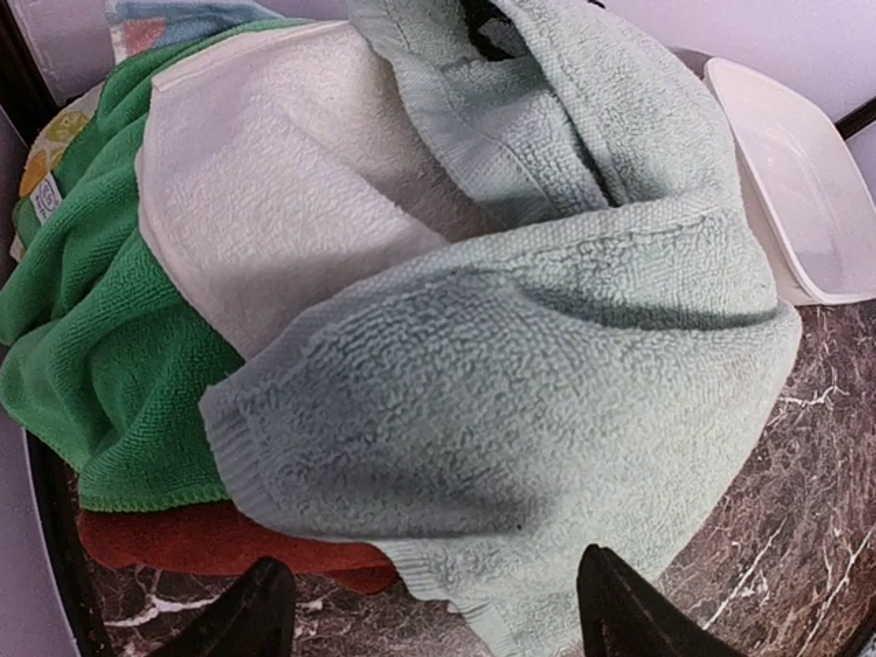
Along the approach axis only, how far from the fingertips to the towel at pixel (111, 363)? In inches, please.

1.9 inches

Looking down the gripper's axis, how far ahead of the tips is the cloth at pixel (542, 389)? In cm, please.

1.5 centimetres

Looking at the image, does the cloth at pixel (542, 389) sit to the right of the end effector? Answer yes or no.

yes

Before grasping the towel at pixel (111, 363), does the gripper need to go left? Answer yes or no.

yes

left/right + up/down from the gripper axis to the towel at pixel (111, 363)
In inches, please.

4.0 inches left; 1.0 inches up

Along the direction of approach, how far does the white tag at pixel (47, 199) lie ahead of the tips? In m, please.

0.146 metres

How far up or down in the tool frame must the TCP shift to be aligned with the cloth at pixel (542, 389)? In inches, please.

1.6 inches up

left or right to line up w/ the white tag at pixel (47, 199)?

left

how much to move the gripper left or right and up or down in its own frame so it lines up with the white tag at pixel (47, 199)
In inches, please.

8.5 inches left; 2.9 inches up

